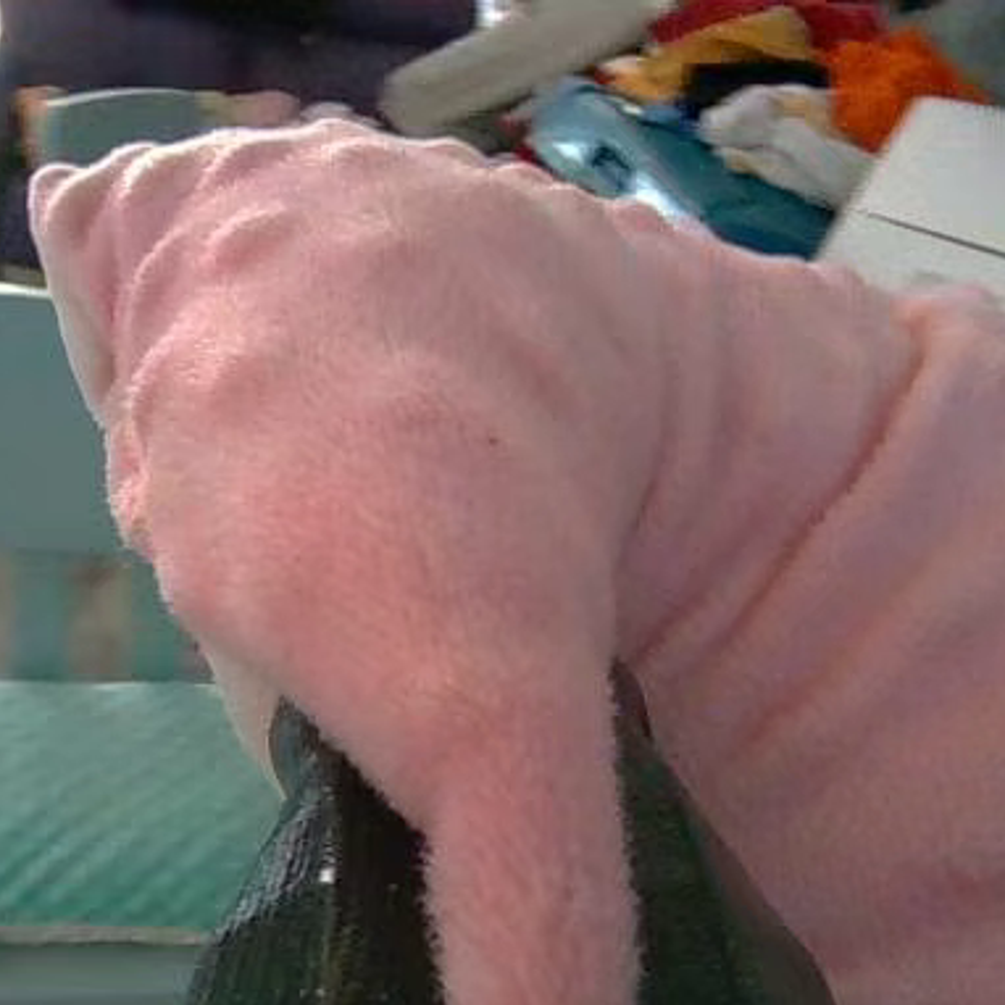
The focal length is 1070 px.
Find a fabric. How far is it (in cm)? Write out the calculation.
Location: (772, 132)
Edges: (770, 179), (807, 89)
Span in the image = √((807 - 770)² + (179 - 89)²) = 97 px
Actual span ≈ 9.5 cm
Depth = focal length × actual span / span in the image = 1070 × 9.5 / 97 = 104.8 cm
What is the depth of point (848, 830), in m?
0.097
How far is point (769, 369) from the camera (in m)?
0.114
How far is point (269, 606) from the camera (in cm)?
7.0
